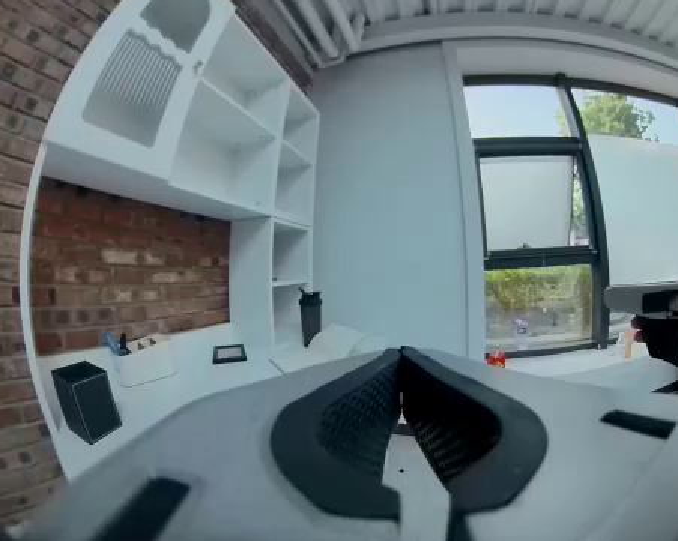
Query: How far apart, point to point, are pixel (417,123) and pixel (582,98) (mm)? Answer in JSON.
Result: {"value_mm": 1549}
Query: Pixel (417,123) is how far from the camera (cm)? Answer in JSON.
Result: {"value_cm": 117}
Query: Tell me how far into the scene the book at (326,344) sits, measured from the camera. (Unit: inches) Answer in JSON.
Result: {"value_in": 32}
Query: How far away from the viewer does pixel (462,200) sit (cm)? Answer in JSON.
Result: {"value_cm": 108}
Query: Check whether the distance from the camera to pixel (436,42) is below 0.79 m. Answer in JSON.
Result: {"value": false}
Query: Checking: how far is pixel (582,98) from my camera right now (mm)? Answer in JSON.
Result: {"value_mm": 828}
